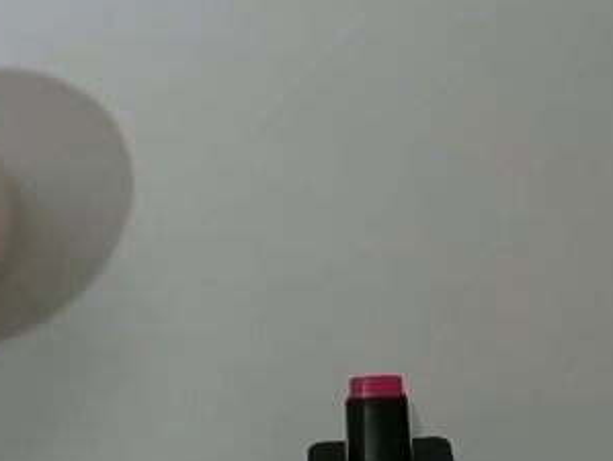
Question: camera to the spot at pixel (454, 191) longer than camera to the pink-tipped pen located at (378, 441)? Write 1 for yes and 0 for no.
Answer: 1

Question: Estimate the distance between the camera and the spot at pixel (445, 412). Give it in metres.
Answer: ~0.226 m

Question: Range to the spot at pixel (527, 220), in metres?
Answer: ~0.249 m

